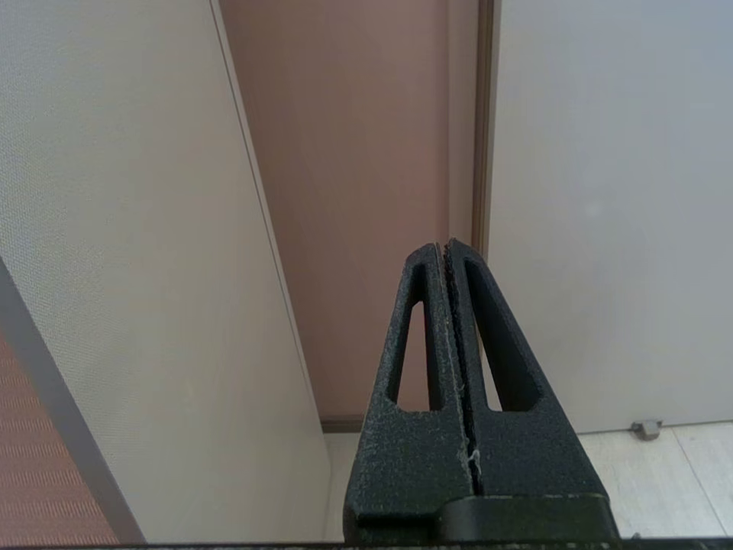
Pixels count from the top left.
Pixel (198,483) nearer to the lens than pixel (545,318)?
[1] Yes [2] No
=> [1]
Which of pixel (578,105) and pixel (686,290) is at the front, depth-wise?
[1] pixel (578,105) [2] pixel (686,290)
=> [1]
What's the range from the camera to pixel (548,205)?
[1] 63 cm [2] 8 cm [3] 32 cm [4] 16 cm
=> [1]
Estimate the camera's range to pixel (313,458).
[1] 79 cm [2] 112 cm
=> [1]
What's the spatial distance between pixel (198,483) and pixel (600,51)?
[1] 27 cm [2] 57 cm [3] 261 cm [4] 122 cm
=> [2]
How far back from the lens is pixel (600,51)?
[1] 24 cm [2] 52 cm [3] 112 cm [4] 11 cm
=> [2]
